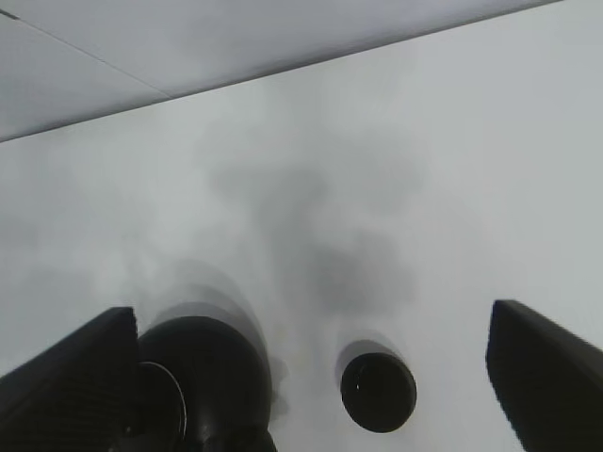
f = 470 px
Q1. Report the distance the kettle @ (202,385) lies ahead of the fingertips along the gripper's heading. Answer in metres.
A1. About 0.155 m

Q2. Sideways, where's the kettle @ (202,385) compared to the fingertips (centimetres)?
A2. 6.4 cm to the left

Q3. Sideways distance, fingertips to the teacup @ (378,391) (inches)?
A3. 2.2 in to the right

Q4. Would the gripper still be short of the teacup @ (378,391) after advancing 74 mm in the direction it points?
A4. Yes

